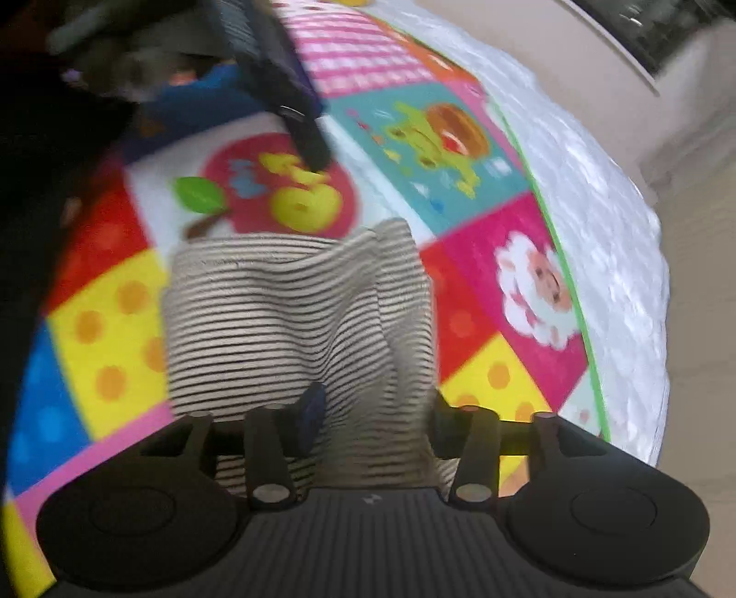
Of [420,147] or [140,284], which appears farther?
[420,147]

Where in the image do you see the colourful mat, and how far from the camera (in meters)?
(110, 331), 0.173 meters

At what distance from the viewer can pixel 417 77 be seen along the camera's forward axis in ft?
1.24

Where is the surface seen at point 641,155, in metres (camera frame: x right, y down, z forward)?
(1.261, -0.736, 1.117)

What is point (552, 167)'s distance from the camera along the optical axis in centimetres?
44.3

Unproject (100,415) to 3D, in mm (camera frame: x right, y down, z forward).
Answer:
(-168, 64, 154)

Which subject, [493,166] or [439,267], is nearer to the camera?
[439,267]

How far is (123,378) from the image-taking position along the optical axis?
0.17 meters

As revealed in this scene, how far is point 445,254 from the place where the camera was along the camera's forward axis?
0.29m

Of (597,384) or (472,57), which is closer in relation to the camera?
(597,384)

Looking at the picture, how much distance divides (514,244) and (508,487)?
0.23 metres

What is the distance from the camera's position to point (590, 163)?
0.53 meters

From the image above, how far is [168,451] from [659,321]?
2.172 feet

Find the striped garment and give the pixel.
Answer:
(285, 322)

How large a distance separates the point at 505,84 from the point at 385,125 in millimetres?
381

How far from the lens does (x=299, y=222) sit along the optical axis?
0.25 metres

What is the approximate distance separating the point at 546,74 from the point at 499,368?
1.58m

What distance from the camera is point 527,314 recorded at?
11.90 inches

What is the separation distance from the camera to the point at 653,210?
0.64 meters
